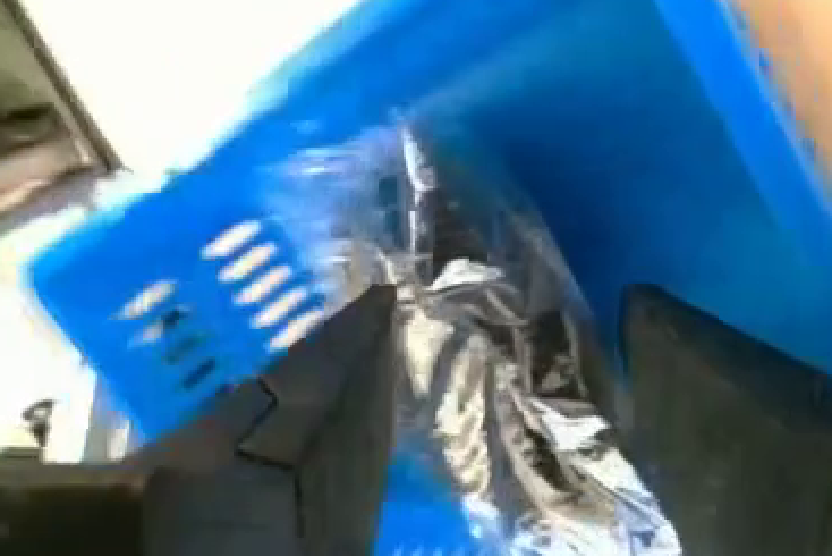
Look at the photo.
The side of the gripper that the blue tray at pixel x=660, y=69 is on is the right.
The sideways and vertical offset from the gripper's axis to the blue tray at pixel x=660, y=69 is 3.0 centimeters right and 3.0 centimeters up.
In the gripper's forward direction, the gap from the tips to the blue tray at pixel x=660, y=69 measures 3.4 centimeters.
